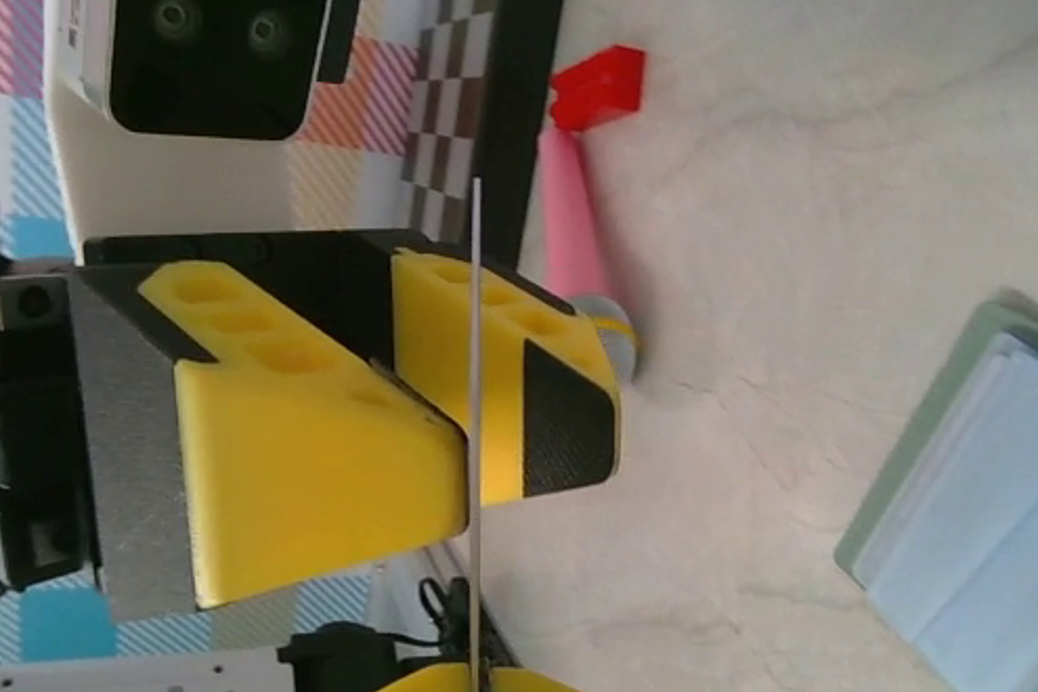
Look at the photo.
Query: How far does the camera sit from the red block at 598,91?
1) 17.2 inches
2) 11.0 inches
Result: 1) 17.2 inches
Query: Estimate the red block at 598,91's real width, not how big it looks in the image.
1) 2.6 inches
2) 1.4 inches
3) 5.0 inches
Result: 2) 1.4 inches
